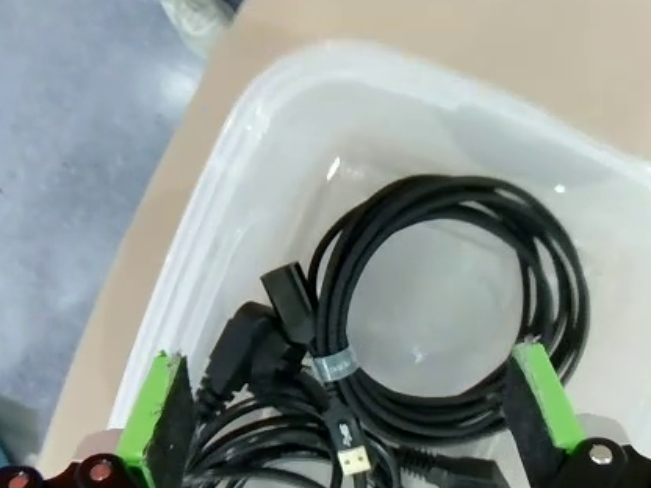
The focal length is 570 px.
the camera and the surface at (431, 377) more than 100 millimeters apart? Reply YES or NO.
YES
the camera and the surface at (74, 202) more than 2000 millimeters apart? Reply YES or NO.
NO
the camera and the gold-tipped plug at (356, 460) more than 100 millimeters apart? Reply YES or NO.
YES
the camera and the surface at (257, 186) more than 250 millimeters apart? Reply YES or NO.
NO
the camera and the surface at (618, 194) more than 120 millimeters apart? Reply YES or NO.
YES
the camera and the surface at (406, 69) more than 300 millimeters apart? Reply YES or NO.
NO
